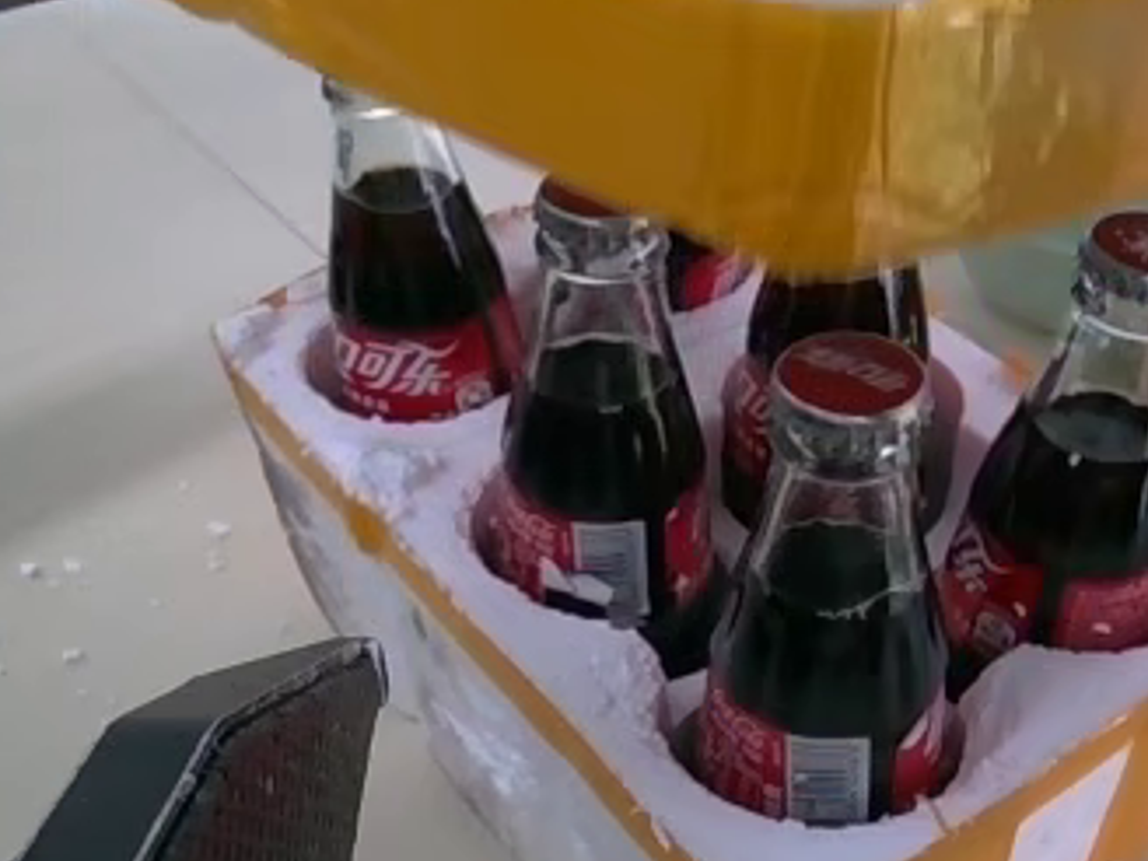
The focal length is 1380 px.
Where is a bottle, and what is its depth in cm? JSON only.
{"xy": [824, 726], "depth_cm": 27.0}
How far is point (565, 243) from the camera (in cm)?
28.4
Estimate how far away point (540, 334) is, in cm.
30.3
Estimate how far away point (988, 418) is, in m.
0.366
